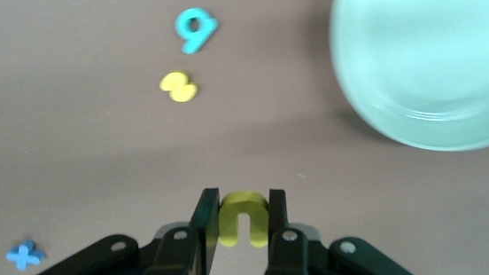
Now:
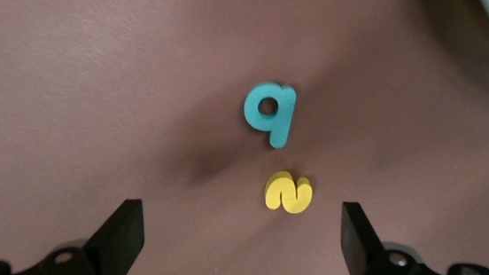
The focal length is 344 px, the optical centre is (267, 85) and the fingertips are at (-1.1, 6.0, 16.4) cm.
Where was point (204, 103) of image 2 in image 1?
[156, 0]
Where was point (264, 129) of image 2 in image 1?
[183, 37]
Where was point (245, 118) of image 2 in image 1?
[175, 23]
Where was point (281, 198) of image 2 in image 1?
[171, 86]
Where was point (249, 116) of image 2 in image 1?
[177, 23]
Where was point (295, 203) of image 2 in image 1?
[178, 94]
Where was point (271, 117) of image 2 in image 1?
[192, 31]
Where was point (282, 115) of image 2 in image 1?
[200, 34]
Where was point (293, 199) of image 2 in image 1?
[179, 91]
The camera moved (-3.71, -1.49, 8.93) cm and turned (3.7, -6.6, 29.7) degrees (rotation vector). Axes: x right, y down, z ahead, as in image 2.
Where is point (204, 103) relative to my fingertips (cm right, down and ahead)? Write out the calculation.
In image 1: (156, 0)
Lens distortion: small
Corrected for the turn = (156, 0) rotated by (-3.7, 6.6, -29.7) degrees = (177, 78)
Disparity in x = 177 - 204 = -27 px
Pixels from centre = 177 - 267 = -90 px
Depth = (focal length * move right - pixels from centre * move ahead) / disparity = (344 * (-3.71) - (-90) * 8.93) / (-27) = (-1276.24 - (-803.7)) / (-27) = -472.54 / (-27) = 17.5 cm
Right of the camera = (x - centre x) * depth / focal length = (204 - 267) * 17.5 / 344 = -3.2 cm
Down from the camera = (y - centre y) * depth / focal length = (103 - 85) * 17.5 / 344 = 0.9 cm
Offset = (right, down, depth) - fingertips = (-3.2, 0.9, 17.5) - (-1.1, 6.0, 16.4) = (-2.1, -5.1, 1.1) cm
Would closing now pinch that exact spot? no
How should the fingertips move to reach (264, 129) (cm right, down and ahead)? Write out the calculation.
In image 1: (183, 37)
Lens distortion: small
Corrected for the turn = (183, 37) rotated by (-3.7, 6.6, -29.7) degrees = (216, 96)
Disparity in x = 216 - 264 = -48 px
Pixels from centre = 216 - 267 = -51 px
Depth = (focal length * move right - pixels from centre * move ahead) / disparity = (344 * (-3.71) - (-51) * 8.93) / (-48) = (-1276.24 - (-455.43)) / (-48) = -820.81 / (-48) = 17.1 cm
Right of the camera = (x - centre x) * depth / focal length = (264 - 267) * 17.1 / 344 = -0.1 cm
Down from the camera = (y - centre y) * depth / focal length = (129 - 85) * 17.1 / 344 = 2.2 cm
Offset = (right, down, depth) - fingertips = (-0.1, 2.2, 17.1) - (-1.1, 6.0, 16.4) = (1.0, -3.8, 0.7) cm
Would closing now pinch that exact spot? no
